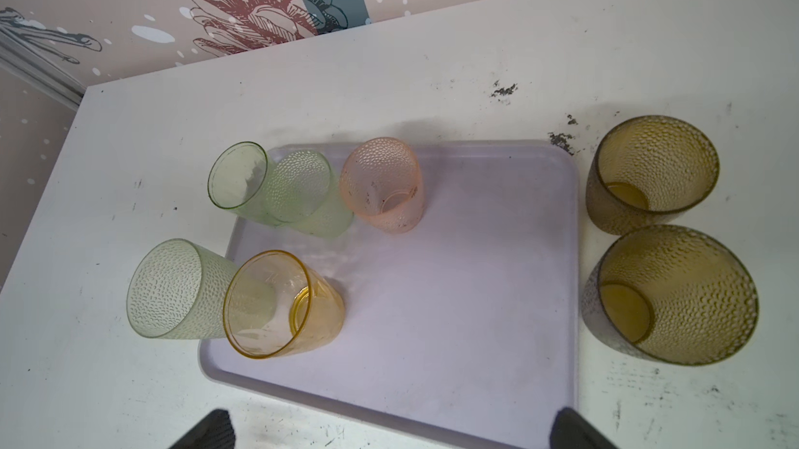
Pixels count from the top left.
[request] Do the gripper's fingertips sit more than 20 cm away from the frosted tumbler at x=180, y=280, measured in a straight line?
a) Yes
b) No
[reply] a) Yes
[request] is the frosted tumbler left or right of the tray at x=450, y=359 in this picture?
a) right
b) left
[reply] b) left
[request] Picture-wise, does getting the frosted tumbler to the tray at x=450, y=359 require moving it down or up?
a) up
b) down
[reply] b) down
